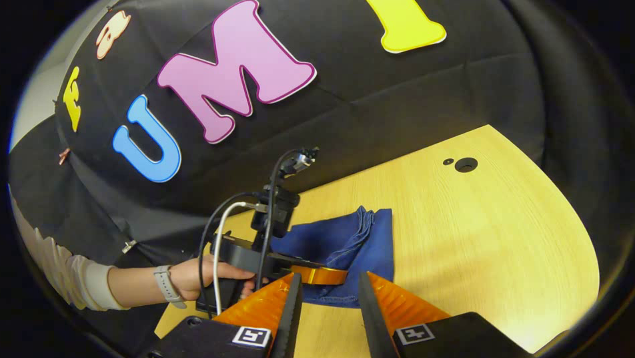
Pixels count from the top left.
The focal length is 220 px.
Farther one, the point at (157, 261) or the point at (437, 111)? Reply in plain English.
Measured from the camera, the farther of the point at (157, 261) and the point at (437, 111) is the point at (157, 261).
How far does the camera sit from the point at (444, 214)? Reply in plain English.
Measured from the camera, the point at (444, 214) is 30.3 centimeters away.
Can you see whether the point at (419, 133) or the point at (353, 38) is farther from the camera? Reply in plain English.
As for the point at (419, 133) and the point at (353, 38), the farther away is the point at (419, 133).
Say the depth of the point at (383, 119). Reply in plain English.
The scene depth at the point at (383, 119) is 47.4 centimeters.
Is the point at (413, 182) more distant from the camera than 84 centimeters? (Y/N)
N
The point at (157, 261) from the point at (419, 133), distance? Reply in plain English.
The point at (419, 133) lies at a distance from the point at (157, 261) of about 123.3 centimeters.
